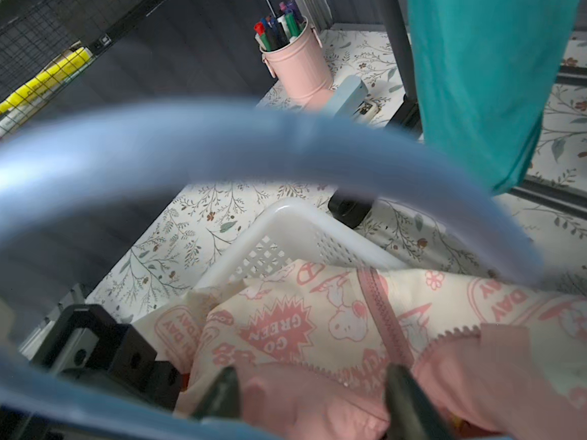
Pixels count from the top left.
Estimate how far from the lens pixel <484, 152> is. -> That's 0.14 m.
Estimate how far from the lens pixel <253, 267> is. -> That's 0.39 m.
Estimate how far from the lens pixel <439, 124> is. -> That's 0.16 m.
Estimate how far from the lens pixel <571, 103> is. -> That's 0.37 m.
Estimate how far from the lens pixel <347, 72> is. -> That's 0.62 m.
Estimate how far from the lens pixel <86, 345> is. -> That's 0.15 m.
